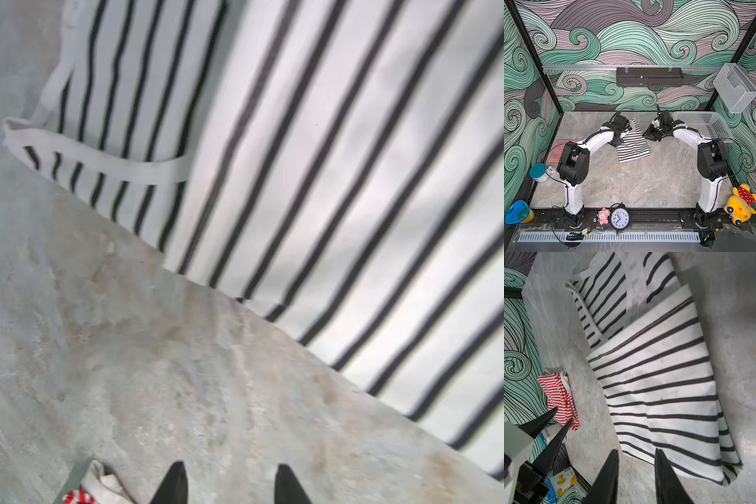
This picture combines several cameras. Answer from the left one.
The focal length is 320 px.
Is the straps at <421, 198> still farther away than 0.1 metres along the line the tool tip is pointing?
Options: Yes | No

No

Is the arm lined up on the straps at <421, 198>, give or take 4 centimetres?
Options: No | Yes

No

